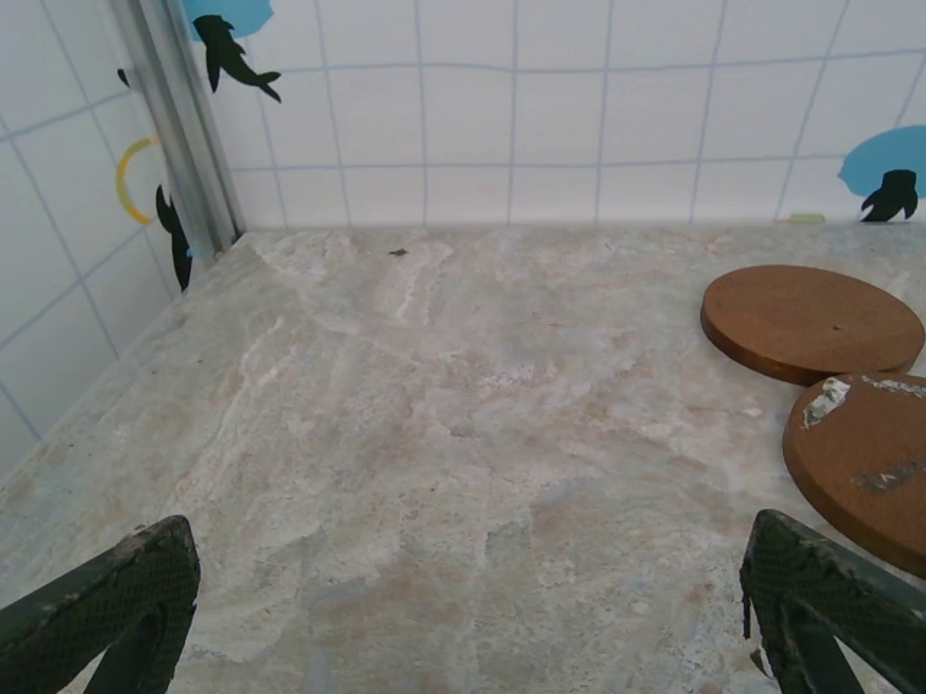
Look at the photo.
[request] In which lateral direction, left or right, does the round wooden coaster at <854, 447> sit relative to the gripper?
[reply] Right.
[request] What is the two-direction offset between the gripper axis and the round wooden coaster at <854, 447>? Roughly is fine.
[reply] 16 cm right; 7 cm down.
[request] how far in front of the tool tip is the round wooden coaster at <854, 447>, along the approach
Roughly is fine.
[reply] 12 cm.
